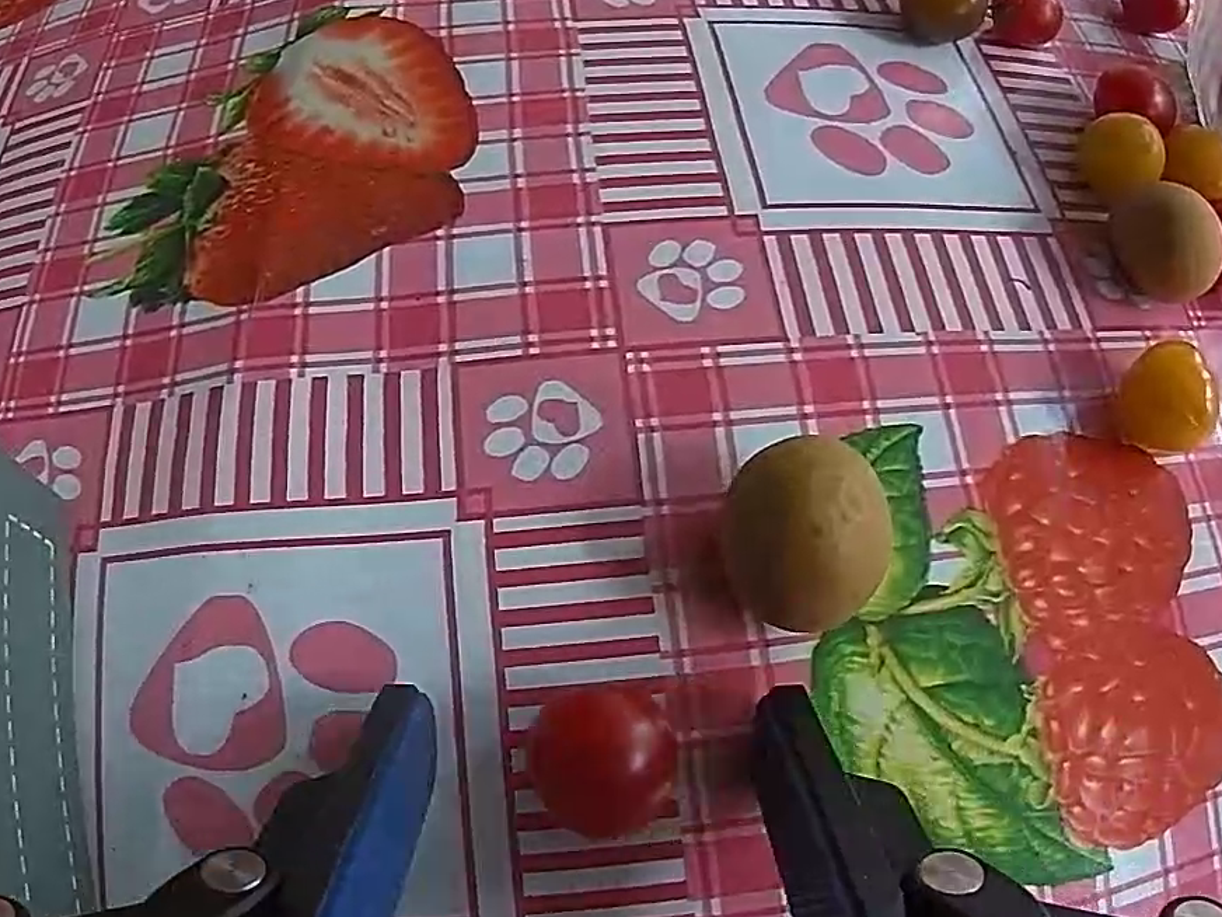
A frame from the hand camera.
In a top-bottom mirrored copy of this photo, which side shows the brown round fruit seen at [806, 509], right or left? right
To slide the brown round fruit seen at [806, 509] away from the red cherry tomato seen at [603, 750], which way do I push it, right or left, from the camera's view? right
